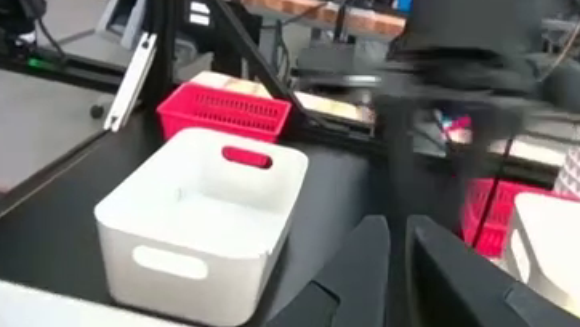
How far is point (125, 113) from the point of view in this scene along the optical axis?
750 mm

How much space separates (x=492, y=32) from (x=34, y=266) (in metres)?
0.42

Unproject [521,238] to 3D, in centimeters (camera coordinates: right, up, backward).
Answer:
(18.6, -6.0, -40.0)

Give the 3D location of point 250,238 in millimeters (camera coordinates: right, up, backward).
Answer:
(-37, -76, -543)

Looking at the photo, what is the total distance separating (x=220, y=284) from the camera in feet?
1.35

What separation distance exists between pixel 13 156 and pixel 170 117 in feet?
6.29

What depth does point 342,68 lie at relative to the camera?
0.28m

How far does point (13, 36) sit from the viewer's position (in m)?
0.86

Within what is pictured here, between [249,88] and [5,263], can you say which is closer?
[5,263]

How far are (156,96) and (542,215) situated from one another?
0.58m

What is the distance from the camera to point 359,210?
62.2cm

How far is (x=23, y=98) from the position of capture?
2.81 m

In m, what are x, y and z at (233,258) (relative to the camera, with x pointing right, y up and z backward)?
(-0.040, -0.070, -0.396)

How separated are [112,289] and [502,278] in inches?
16.52

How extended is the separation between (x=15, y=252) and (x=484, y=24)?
438 millimetres

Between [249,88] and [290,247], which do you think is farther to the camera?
[249,88]

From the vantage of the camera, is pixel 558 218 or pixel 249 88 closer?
pixel 558 218

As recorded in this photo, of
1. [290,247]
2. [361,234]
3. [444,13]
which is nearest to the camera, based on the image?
[361,234]

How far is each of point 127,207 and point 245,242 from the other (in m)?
0.12

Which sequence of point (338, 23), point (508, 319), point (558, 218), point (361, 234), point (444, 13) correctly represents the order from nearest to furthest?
point (508, 319) → point (361, 234) → point (444, 13) → point (558, 218) → point (338, 23)

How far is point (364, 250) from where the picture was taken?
86 millimetres

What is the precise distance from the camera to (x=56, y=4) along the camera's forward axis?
4.07m

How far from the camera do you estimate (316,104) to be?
88.8cm
